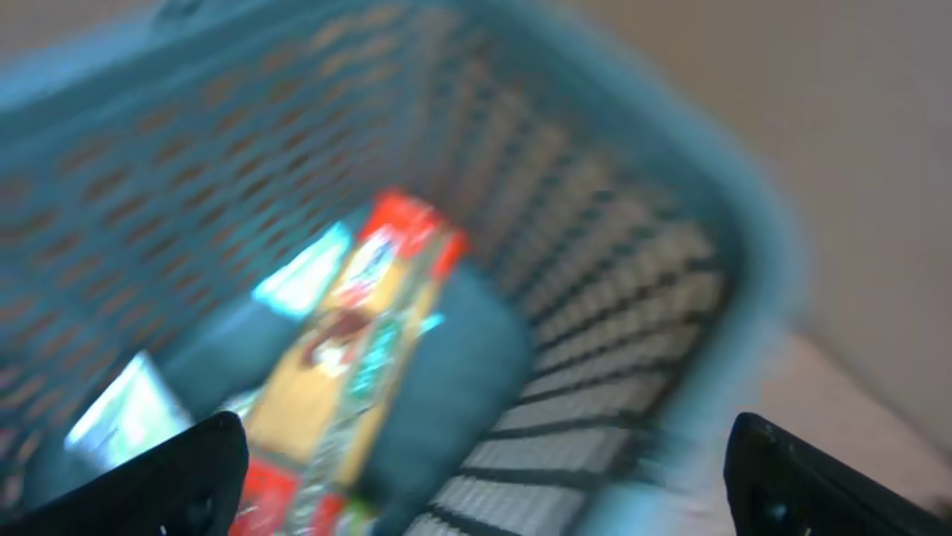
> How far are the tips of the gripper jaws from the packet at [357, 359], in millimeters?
About 308 mm straight-line.
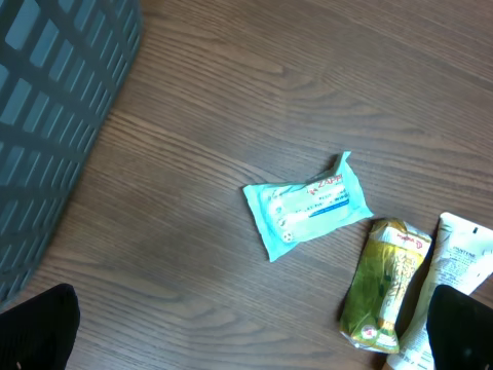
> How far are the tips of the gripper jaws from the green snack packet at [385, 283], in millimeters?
About 293 mm straight-line.
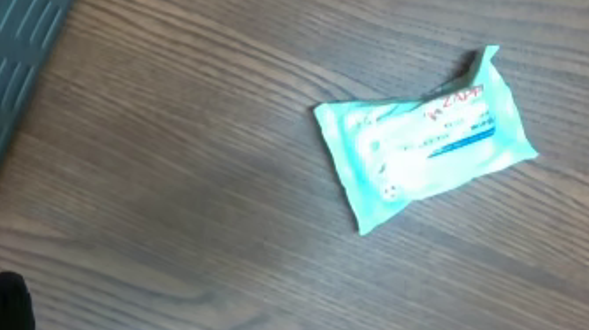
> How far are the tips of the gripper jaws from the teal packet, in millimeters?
About 263 mm straight-line.
